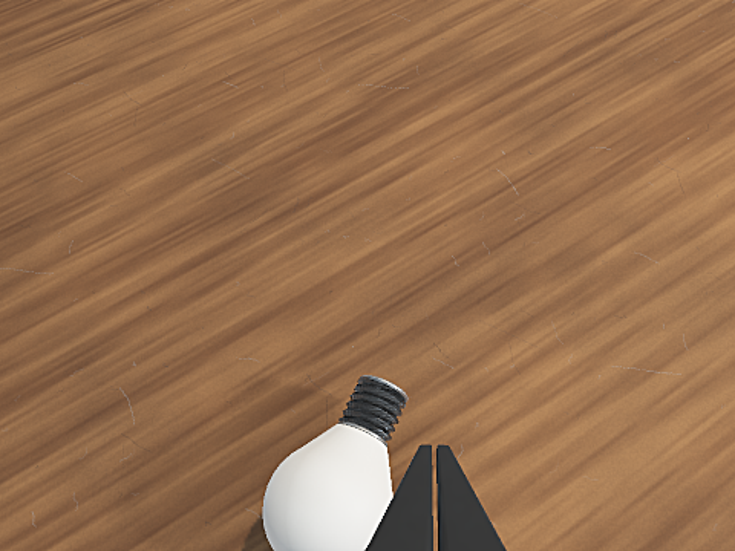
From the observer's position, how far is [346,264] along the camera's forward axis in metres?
0.254

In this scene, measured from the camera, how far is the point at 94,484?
22.1 cm

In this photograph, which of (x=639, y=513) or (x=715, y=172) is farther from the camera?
(x=715, y=172)

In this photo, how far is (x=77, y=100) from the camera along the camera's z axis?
30.8 cm

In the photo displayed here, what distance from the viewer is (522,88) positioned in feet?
0.955

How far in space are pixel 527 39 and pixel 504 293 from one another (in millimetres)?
133

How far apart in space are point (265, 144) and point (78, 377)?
0.116 m

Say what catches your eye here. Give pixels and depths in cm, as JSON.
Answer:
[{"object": "bulb", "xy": [337, 478], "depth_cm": 18.0}]

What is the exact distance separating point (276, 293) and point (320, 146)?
70 millimetres

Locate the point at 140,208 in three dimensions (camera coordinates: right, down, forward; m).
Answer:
(-0.090, -0.026, 0.275)

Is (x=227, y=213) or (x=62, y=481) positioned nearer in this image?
(x=62, y=481)

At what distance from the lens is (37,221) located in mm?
276

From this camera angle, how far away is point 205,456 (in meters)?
0.222

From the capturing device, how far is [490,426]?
21.9cm

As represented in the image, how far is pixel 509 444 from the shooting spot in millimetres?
215

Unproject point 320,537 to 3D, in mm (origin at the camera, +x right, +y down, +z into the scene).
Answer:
(-12, 67, 175)

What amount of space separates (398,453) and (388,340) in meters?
0.040
